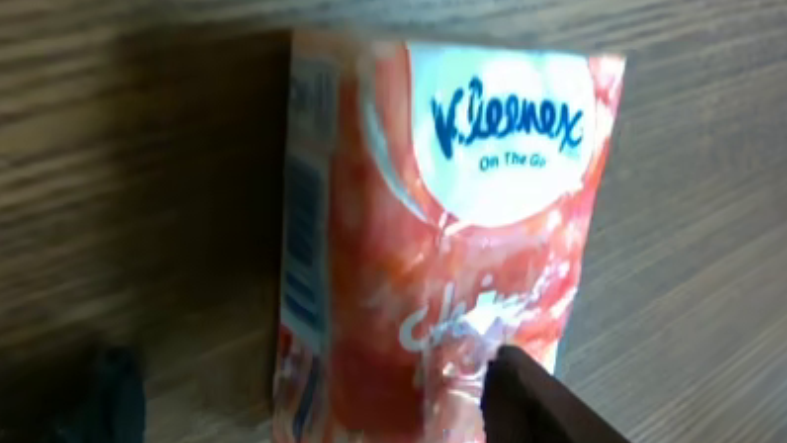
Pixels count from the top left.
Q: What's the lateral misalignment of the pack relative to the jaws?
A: right: 0.019 m
